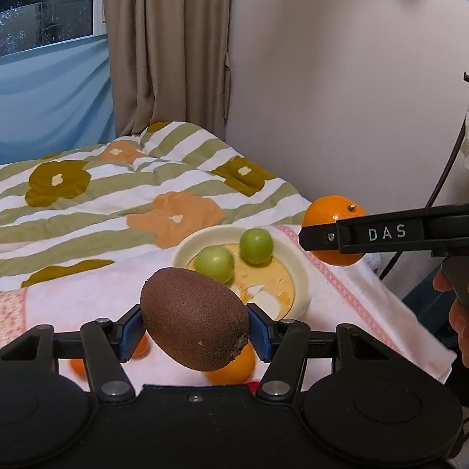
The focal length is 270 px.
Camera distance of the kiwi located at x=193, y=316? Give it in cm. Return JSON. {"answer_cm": 12.2}
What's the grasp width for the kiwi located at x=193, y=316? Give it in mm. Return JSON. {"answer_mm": 61}
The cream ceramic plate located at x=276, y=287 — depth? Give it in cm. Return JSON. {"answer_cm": 37.5}
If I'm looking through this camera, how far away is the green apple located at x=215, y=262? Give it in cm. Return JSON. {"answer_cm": 35.0}
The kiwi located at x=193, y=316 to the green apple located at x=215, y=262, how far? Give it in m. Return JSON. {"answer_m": 0.230}
